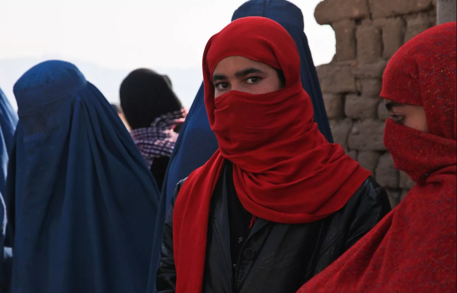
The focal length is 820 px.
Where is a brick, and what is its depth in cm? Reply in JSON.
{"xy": [345, 39], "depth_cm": 393.2}
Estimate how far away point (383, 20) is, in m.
3.789
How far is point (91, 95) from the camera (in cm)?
344.7
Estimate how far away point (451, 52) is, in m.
2.272
